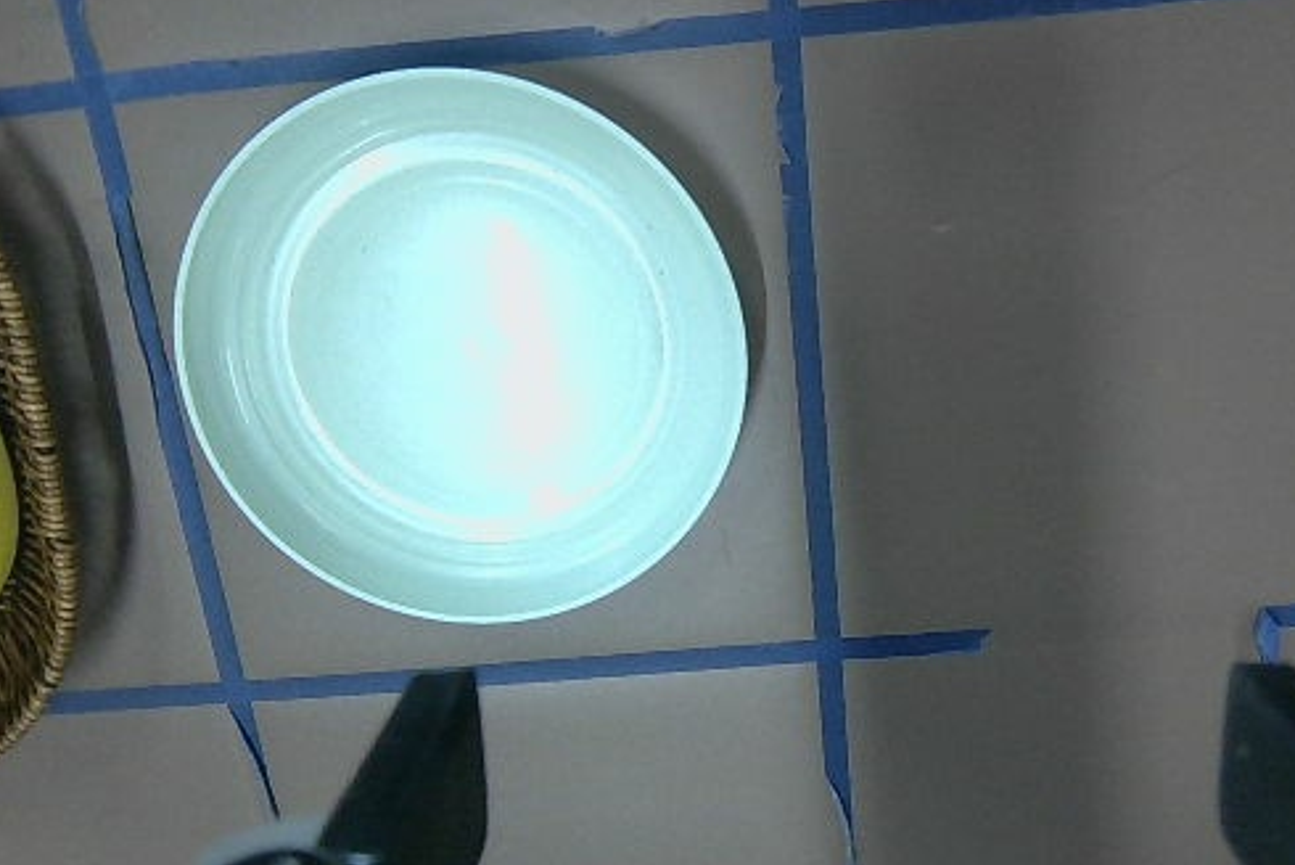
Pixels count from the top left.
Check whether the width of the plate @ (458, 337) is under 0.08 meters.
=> Nope.
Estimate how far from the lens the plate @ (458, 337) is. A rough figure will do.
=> 44 centimeters.
